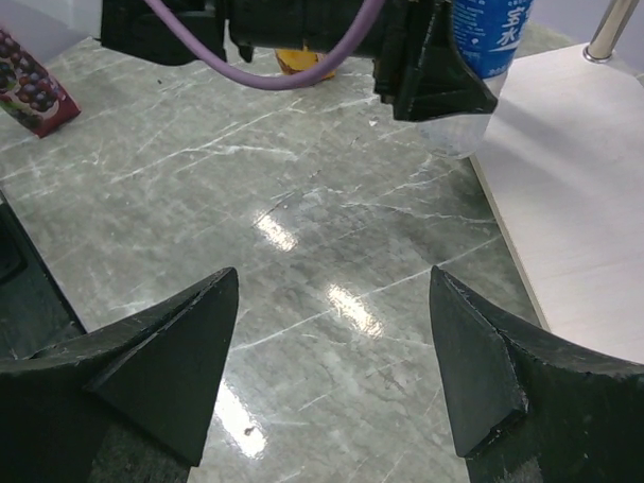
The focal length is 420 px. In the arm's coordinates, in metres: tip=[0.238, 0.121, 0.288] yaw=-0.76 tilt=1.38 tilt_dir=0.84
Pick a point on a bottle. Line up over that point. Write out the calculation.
Bottle: at (492, 2)
Spot straight below the gripper: (378, 387)
Offset right in the picture ~ 0.095 m
Offset up in the picture ~ 0.202 m
Picture right, in the arm's axes = (cos(yaw), sin(yaw)) = (cos(-0.76), sin(-0.76)) = (0.725, -0.689)
Picture up, in the arm's axes = (-sin(yaw), cos(yaw)) = (0.689, 0.725)
Move = offset right * picture right + offset up * picture up = 0.095 * (0.725, -0.689) + 0.202 * (0.689, 0.725) = (0.208, 0.081) m
Goal = tip + move = (0.238, 0.121) + (0.208, 0.081) = (0.446, 0.202) m
Length of the move = sqrt(0.208**2 + 0.081**2) = 0.223 m
Already lined up (within 0.02 m)? 0.223 >= 0.02, so no
